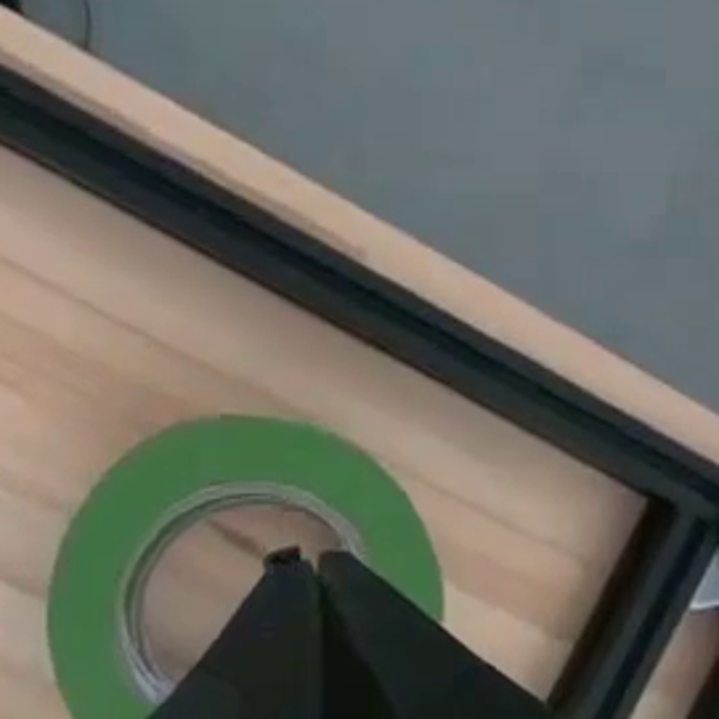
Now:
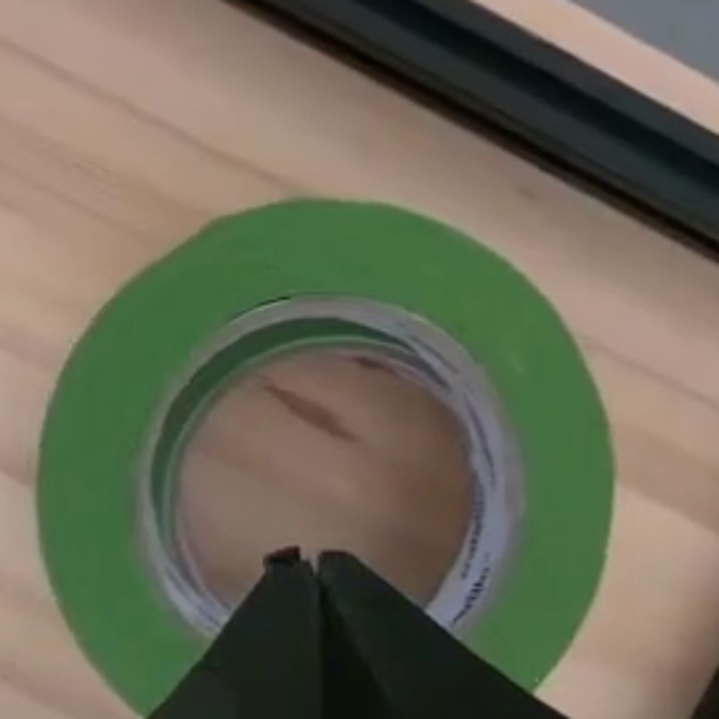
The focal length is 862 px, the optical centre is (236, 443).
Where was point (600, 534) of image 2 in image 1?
hidden
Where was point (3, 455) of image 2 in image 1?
[22, 576]
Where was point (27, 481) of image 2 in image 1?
[40, 596]
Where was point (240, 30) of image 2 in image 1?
[192, 264]
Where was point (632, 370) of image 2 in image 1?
[471, 510]
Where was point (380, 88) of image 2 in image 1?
[293, 308]
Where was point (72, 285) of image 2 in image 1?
[66, 446]
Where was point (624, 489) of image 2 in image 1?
[462, 595]
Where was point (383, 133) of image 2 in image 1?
[295, 340]
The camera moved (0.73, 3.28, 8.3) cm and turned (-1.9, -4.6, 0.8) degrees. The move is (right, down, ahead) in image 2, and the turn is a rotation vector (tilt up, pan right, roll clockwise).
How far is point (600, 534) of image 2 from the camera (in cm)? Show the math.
Same point in image 1: hidden, so can't triangulate
Depth by eye ≈ 18.2 cm
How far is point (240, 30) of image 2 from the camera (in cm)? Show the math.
Same point in image 1: (192, 264)
Lens distortion: small
With the camera's turn undone = (192, 264) rotated by (1.9, 4.6, -0.8) degrees = (258, 234)
Parallax in y = 234 - 30 = 204 px
Pixels from centre = 234 - 443 = -209 px
Depth = (focal length × move down - pixels from centre × move ahead) / parallax = (862 × 3.28 - (-209) × 8.3) / 204 = (2827.36 - (-1734.7)) / 204 = 4562.06 / 204 = 22.4 cm
